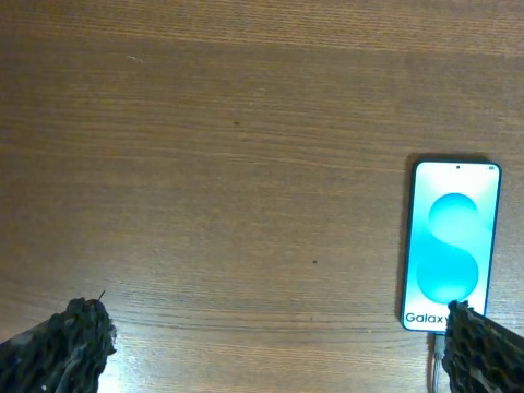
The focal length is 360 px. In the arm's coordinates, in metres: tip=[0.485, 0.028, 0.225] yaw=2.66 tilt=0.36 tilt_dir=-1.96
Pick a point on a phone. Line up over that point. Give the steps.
Phone: pixel (454, 194)
Spot straight below the gripper: (291, 210)
Gap right in the image ≈ 0.144 m
Gap up in the image ≈ 0.018 m
Image right, in the arm's axes = (cos(yaw), sin(yaw)) = (cos(2.66), sin(2.66)) = (-0.886, 0.463)
Image up, in the arm's axes = (-sin(yaw), cos(yaw)) = (-0.463, -0.886)
Move = gap right * image right + gap up * image up = 0.144 * (-0.886, 0.463) + 0.018 * (-0.463, -0.886) = (-0.136, 0.051) m
Target = tip + move = (0.485, 0.028) + (-0.136, 0.051) = (0.349, 0.079) m
Distance to move = sqrt((-0.136)^2 + 0.051^2) = 0.145 m
Already lined up (within 0.02 m)? 0.145 >= 0.02, so no
